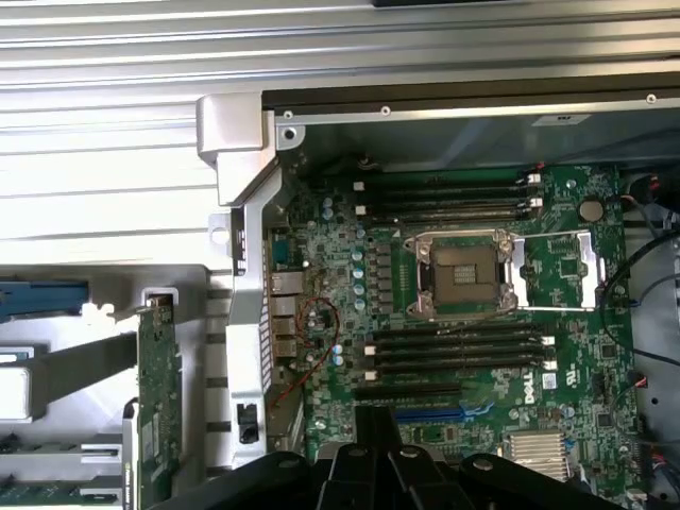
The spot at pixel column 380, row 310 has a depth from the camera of 35.7 centimeters.
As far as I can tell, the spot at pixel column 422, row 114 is 21.3 centimeters from the camera.
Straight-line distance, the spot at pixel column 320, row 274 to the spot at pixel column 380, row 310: 6.0 centimeters.
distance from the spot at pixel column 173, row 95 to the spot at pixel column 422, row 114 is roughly 27.6 centimeters
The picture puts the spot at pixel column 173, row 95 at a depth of 38.9 centimeters.
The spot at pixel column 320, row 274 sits 36.2 centimeters from the camera.
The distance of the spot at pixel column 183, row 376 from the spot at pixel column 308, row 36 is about 33.3 centimeters.
